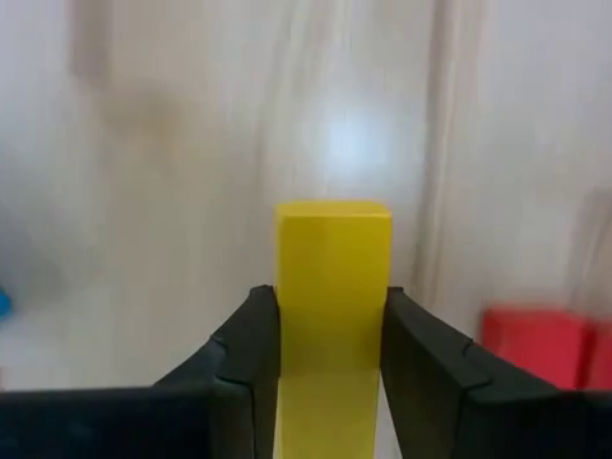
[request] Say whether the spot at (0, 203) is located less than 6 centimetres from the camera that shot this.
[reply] no
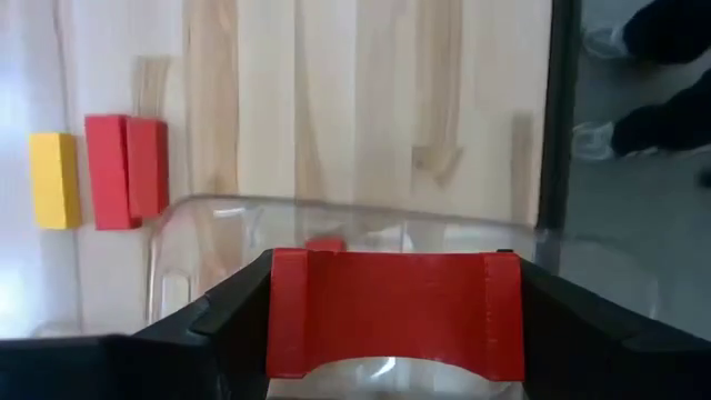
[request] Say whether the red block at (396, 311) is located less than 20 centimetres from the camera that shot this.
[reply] yes
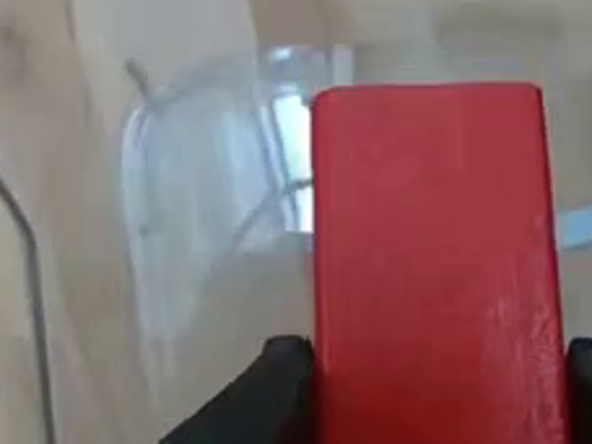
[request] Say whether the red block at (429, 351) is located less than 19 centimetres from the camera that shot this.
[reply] yes
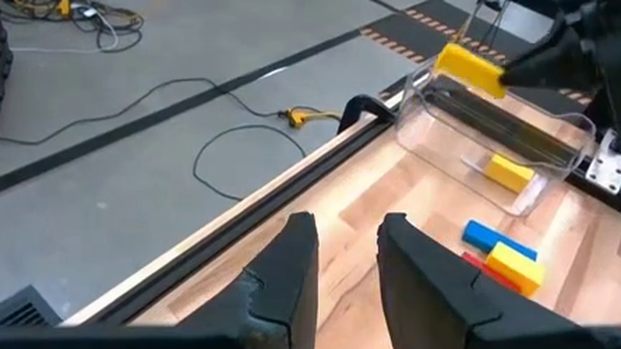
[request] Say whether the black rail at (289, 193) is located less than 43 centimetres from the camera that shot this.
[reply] no
